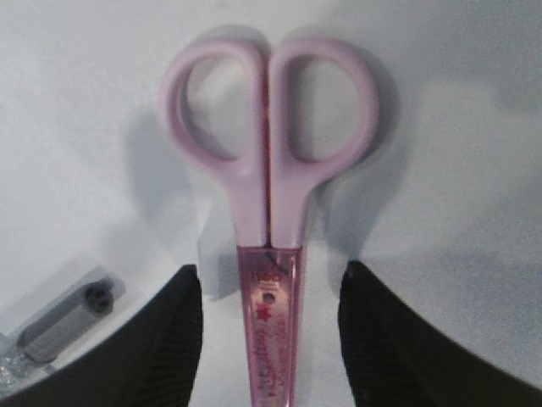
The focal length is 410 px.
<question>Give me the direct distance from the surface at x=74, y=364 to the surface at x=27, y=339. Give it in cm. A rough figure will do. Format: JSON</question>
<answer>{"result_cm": 8}</answer>
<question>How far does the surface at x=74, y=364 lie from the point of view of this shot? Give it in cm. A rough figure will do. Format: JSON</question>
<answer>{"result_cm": 7}</answer>
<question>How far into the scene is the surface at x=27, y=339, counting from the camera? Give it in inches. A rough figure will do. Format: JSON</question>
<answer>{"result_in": 5}</answer>
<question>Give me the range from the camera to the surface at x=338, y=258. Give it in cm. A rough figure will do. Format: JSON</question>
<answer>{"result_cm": 12}</answer>
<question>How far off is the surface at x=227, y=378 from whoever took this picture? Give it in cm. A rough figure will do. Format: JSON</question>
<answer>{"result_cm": 14}</answer>
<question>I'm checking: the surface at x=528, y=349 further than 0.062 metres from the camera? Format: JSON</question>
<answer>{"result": true}</answer>
